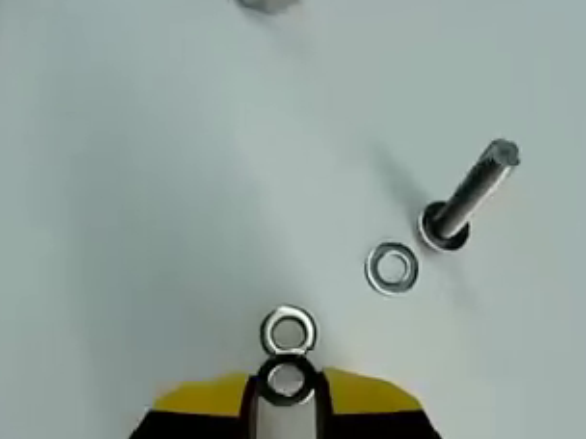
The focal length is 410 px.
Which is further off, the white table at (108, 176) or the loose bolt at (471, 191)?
The white table is further away.
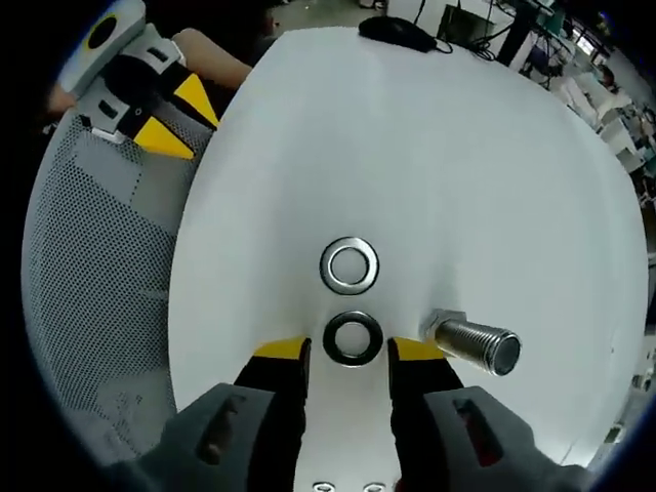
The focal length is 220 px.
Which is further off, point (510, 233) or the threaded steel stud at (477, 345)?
Point (510, 233) is further away.
